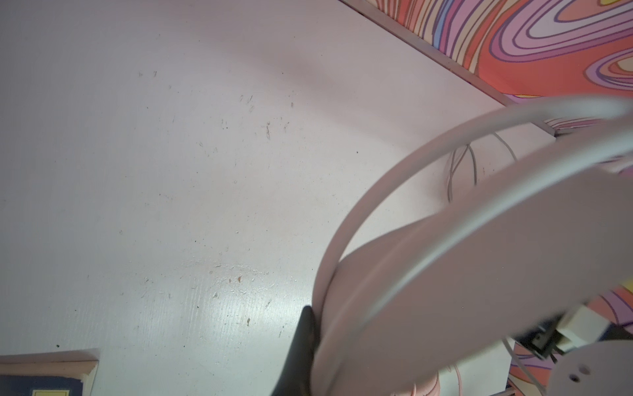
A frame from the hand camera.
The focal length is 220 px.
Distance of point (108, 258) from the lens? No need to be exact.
25 centimetres.

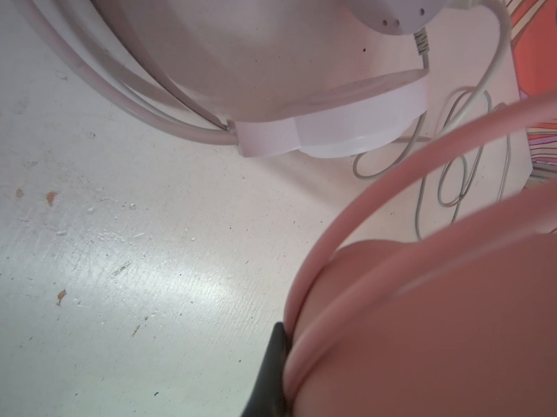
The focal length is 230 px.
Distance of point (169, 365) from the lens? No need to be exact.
22 centimetres.

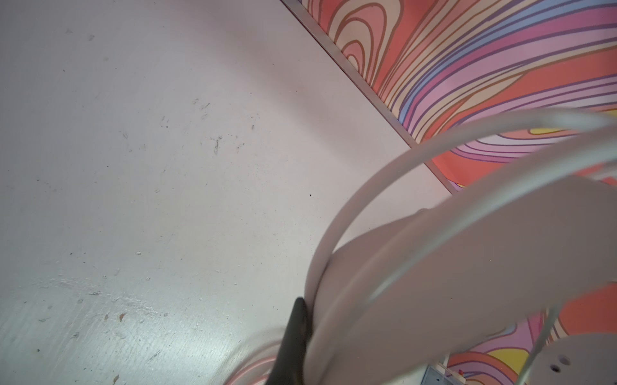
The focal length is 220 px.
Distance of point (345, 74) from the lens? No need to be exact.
37 centimetres.

